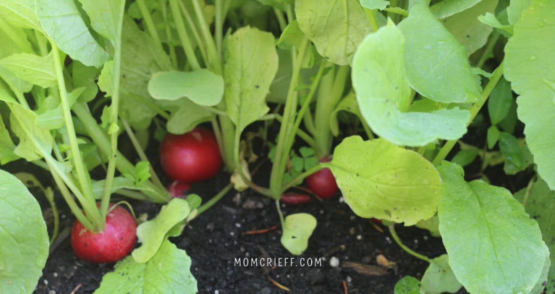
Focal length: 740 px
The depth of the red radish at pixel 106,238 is 34.8 cm.
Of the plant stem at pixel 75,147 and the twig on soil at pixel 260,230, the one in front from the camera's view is the plant stem.
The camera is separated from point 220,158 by 40.9 cm.
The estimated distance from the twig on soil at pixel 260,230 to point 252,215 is 1.1 cm.
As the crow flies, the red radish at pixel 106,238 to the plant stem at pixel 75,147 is 5.1 cm.
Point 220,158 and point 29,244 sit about 12.9 cm from each other.
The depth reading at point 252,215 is 38.5 cm.
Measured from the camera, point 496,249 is 29.4 cm away.
